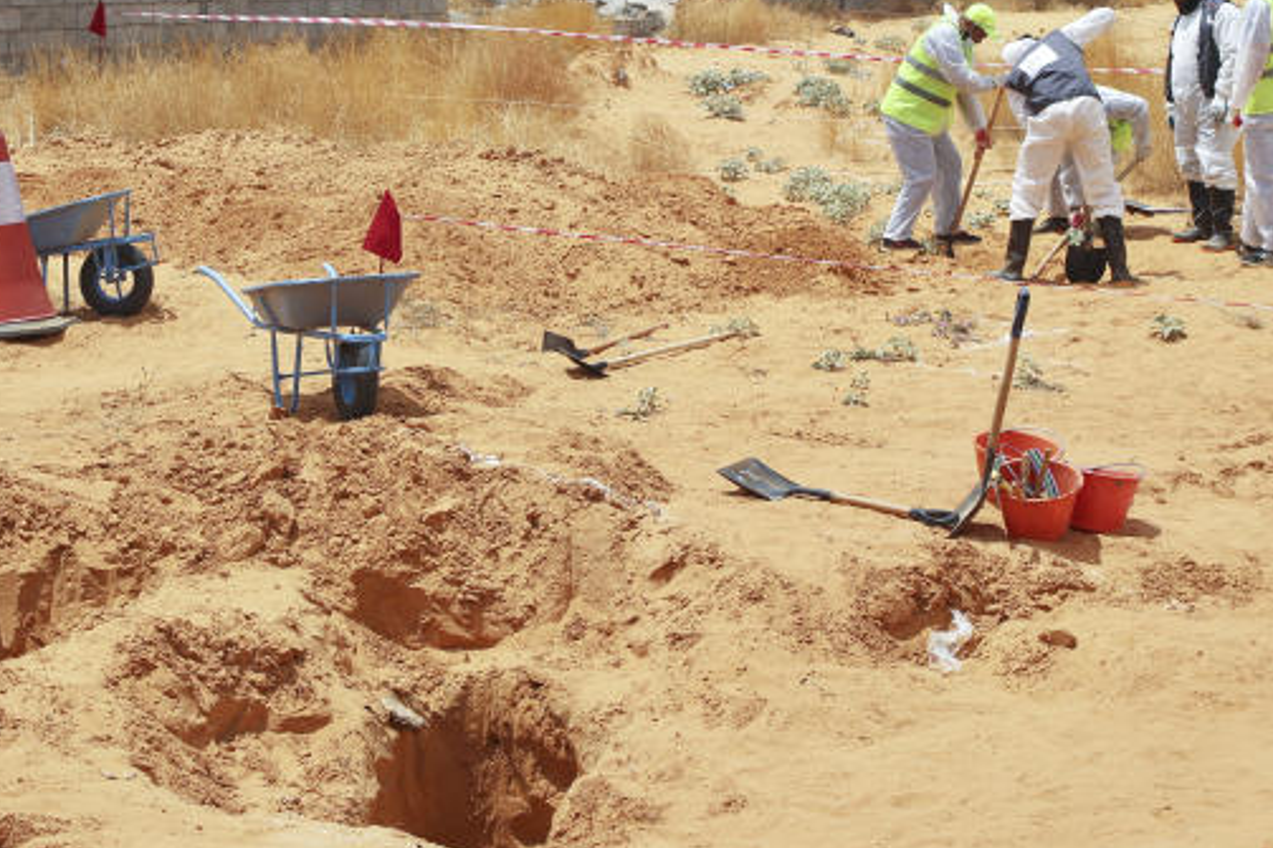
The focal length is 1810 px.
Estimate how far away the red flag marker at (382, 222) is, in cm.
770.1
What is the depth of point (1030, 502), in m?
6.578
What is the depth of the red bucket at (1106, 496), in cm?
670.3
